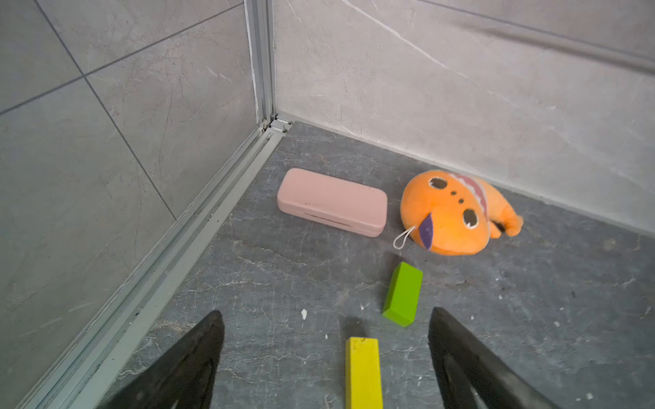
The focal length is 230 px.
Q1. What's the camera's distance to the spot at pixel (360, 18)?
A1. About 361 millimeters

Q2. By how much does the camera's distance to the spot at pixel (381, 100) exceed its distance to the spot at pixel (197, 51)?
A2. About 123 millimeters

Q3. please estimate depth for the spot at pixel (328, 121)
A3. About 494 millimeters

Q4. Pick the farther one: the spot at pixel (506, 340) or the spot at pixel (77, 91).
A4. The spot at pixel (506, 340)

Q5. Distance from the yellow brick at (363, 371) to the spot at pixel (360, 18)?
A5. About 444 millimeters

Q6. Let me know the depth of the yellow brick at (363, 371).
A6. About 217 millimeters

